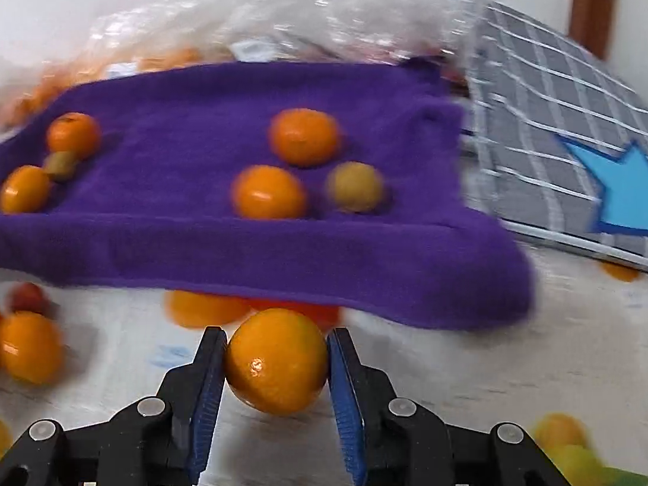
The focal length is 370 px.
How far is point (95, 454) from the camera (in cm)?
6.6
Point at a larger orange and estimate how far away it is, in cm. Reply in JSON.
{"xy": [274, 359], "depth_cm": 10.3}
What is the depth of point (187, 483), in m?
0.067
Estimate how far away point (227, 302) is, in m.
0.164
